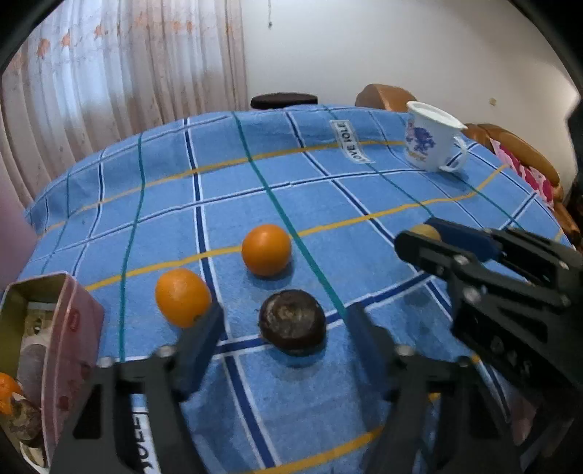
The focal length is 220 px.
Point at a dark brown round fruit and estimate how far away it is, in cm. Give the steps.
Pixel: (292, 323)
Edge pixels: (258, 322), (325, 322)
Apparent size = 325 - 258 = 67 px
Actual size ≈ 3.7 cm
Depth = focal length * actual size / apparent size = 220 * 3.7 / 67 = 12.1 cm
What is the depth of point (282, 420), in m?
0.093
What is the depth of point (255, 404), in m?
0.099
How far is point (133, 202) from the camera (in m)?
0.235
